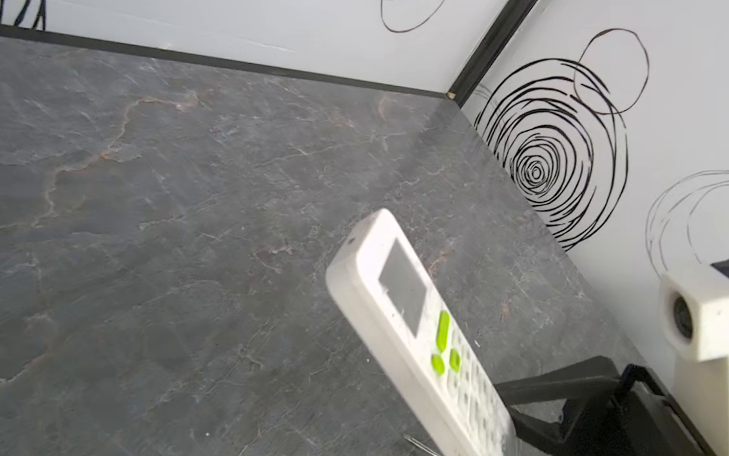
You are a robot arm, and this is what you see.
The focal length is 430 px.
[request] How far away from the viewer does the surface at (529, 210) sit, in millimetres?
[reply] I'd estimate 714 millimetres.
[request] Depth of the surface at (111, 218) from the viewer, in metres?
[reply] It's roughly 0.352 metres from the lens.
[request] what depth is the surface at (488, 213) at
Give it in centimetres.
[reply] About 63.6 centimetres from the camera.
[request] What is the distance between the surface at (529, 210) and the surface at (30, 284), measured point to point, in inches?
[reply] About 25.1 inches.
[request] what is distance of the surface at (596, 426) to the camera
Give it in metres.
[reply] Roughly 0.219 metres.
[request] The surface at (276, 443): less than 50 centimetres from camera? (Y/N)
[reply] Y
